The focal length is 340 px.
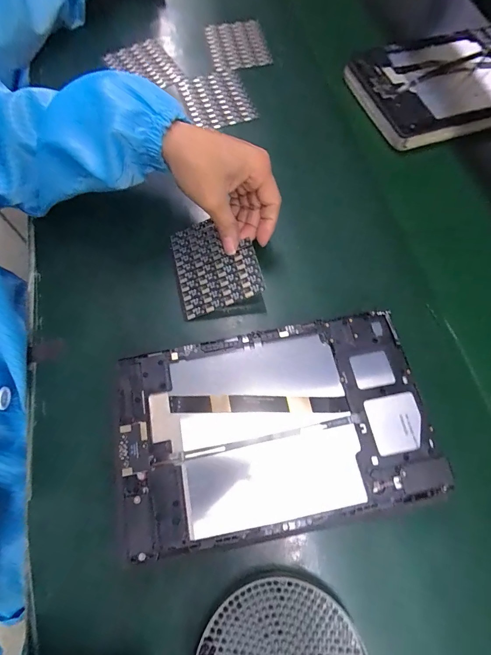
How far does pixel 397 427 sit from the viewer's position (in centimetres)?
26.9

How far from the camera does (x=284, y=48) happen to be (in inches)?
19.47

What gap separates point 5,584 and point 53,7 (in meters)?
0.689

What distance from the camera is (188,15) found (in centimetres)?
68.0

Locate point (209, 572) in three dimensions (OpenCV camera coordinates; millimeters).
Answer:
(-26, 180, 252)

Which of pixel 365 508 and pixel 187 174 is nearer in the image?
pixel 365 508

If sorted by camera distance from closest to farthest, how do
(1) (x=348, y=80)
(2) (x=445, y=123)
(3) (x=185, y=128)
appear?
(3) (x=185, y=128) → (2) (x=445, y=123) → (1) (x=348, y=80)

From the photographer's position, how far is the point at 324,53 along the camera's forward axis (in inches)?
18.58

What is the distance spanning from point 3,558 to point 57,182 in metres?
0.361

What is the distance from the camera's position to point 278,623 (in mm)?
240

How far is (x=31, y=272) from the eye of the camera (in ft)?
1.153

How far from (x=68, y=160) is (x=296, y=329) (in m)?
0.248

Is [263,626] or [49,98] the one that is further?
[49,98]

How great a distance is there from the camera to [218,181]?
0.281m

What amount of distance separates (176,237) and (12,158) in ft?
0.516

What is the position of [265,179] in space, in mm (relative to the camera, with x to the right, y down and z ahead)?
(17, -126, 292)

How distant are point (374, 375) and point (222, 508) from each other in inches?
6.48

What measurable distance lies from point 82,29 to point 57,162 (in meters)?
0.365

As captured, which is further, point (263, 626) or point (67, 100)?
point (67, 100)

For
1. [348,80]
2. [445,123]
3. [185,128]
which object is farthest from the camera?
[348,80]

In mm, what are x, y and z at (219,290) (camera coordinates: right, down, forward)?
(-25, -36, 328)

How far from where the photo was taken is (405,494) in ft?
0.828

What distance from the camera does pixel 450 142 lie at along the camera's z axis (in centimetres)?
43.8
